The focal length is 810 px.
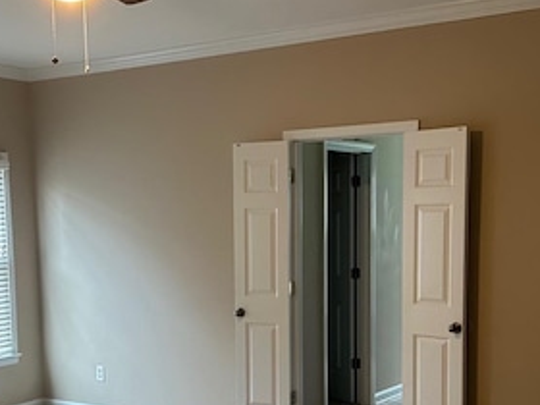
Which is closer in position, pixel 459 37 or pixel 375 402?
pixel 459 37

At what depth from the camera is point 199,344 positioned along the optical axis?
19.4 feet

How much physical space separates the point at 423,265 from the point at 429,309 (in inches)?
10.6

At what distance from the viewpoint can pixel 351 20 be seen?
5.18 m

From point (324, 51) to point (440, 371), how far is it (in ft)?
7.13

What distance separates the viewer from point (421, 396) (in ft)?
16.0

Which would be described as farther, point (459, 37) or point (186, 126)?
point (186, 126)

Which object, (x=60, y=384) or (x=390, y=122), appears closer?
(x=390, y=122)

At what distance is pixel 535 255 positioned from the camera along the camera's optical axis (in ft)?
15.2

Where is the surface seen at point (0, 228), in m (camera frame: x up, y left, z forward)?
(-0.21, 2.17, 6.47)

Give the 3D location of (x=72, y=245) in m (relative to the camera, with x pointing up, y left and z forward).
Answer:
(-0.36, 1.62, 6.56)

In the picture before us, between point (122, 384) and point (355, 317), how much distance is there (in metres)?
2.05

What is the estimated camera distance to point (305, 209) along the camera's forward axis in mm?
6055

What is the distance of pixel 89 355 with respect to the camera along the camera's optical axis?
6.46 meters

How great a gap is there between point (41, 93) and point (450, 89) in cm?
347

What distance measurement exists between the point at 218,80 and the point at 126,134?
924 mm

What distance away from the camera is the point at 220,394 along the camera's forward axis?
5805 mm

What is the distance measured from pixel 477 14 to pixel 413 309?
5.73 ft

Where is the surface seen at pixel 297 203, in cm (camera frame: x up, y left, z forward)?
(-1, -19, 552)

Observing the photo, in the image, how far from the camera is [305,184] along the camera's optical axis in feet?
19.8

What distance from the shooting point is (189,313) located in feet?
19.5
